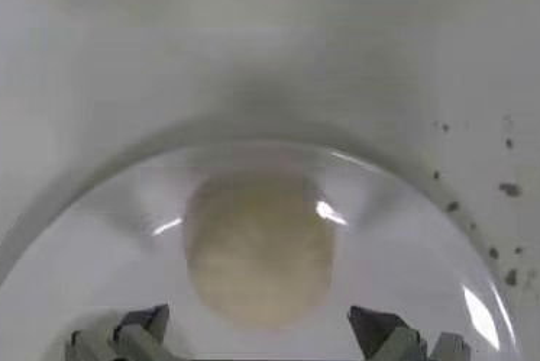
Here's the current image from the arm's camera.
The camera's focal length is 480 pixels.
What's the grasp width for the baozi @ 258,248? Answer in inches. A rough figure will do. 3 inches.
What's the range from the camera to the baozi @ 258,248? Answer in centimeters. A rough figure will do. 27 centimeters.
